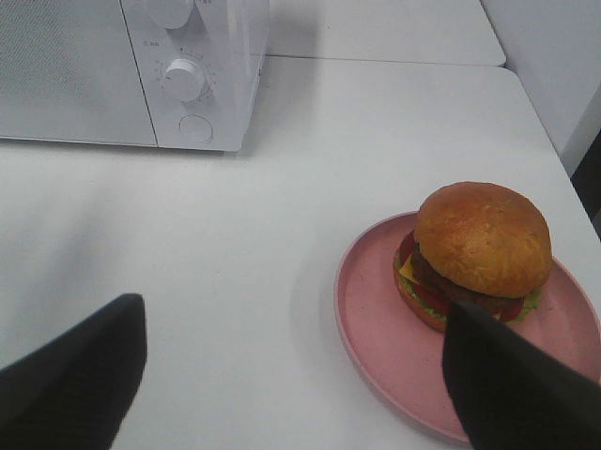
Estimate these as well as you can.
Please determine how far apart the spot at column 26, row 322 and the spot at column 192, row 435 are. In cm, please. around 17.4 cm
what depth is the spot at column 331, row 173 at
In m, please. around 0.515 m
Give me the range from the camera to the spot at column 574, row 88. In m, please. around 0.524 m
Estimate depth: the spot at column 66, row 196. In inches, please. around 19.2 in
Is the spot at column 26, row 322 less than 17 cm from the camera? no
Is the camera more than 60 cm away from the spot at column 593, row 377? no
